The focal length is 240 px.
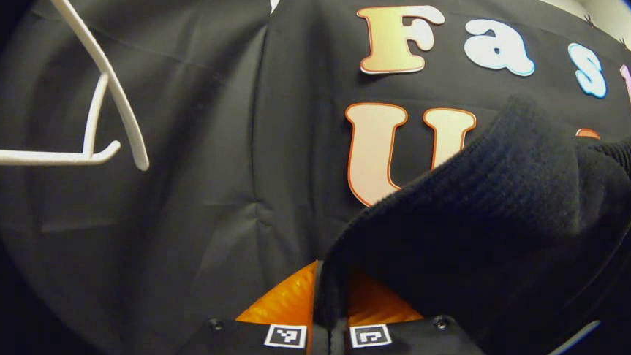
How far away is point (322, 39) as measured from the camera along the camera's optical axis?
62.3 cm

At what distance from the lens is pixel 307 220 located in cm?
70.2

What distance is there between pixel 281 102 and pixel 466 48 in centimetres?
58.1

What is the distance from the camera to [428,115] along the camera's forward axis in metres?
0.511

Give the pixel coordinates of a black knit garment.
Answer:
(505, 210)

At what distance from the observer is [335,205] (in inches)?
25.82

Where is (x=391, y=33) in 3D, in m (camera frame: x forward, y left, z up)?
(0.534, -0.219, 0.476)

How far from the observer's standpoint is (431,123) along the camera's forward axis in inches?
20.08

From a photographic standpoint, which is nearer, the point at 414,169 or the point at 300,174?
the point at 414,169

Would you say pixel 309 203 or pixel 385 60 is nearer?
pixel 385 60

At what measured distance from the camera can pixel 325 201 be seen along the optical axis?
67.2cm

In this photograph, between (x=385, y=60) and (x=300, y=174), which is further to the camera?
(x=300, y=174)

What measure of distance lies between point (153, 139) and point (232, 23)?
0.444m

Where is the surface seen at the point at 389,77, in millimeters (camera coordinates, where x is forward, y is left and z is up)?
(548, -196, 303)

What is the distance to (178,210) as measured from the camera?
506 millimetres

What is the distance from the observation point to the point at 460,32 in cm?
45.9

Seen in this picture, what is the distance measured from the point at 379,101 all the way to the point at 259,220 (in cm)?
50.2

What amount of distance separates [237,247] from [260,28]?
79.7 cm
